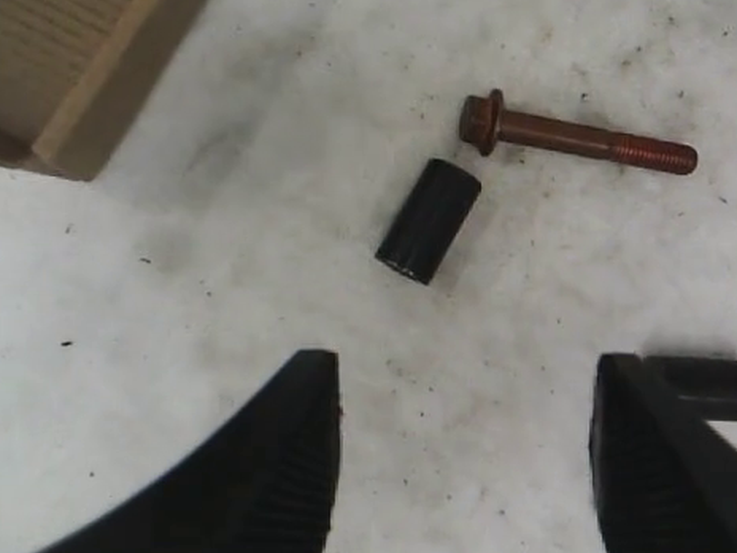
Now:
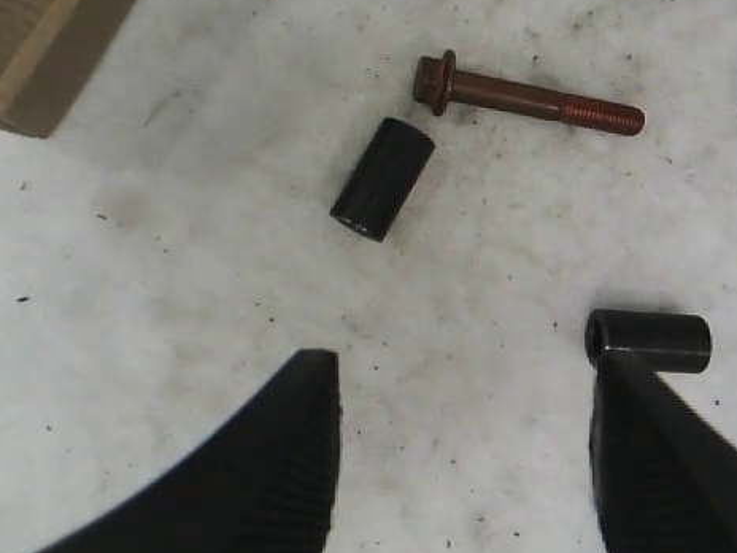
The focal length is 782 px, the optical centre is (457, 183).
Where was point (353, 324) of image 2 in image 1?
[398, 369]
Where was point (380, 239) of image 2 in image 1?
[426, 281]
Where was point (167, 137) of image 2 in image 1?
[212, 179]
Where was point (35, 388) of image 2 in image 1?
[79, 435]
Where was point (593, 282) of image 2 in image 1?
[646, 326]
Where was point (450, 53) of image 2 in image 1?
[497, 92]
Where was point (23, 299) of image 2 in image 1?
[67, 343]
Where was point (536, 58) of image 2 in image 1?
[584, 95]
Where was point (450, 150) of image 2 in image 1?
[497, 190]
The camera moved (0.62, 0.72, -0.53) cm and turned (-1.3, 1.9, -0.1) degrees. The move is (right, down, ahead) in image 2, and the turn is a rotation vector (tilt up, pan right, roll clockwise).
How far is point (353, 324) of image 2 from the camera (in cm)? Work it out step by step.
In image 1: (398, 369)
Lens distortion: small
Without the rotation = (398, 369) rotated by (1.3, -1.9, 0.1) degrees = (372, 351)
Parallax in y = 351 − 324 = 27 px
Pixels from centre = 351 − 183 = 168 px
Depth = (focal length × move down − pixels from centre × move ahead) ÷ parallax = (782 × 0.72 − 168 × (-0.53)) ÷ 27 = (563.04 − (-89.04)) ÷ 27 = 652.08 ÷ 27 = 24.2 cm
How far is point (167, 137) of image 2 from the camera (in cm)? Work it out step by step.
In image 1: (212, 179)
Lens distortion: small
Without the rotation = (212, 179) rotated by (1.3, -1.9, 0.1) degrees = (183, 161)
Parallax in y = 161 − 137 = 24 px
Pixels from centre = 161 − 183 = -22 px
Depth = (focal length × move down − pixels from centre × move ahead) ÷ parallax = (782 × 0.72 − (-22) × (-0.53)) ÷ 24 = (563.04 − 11.66) ÷ 24 = 551.38 ÷ 24 = 23.0 cm
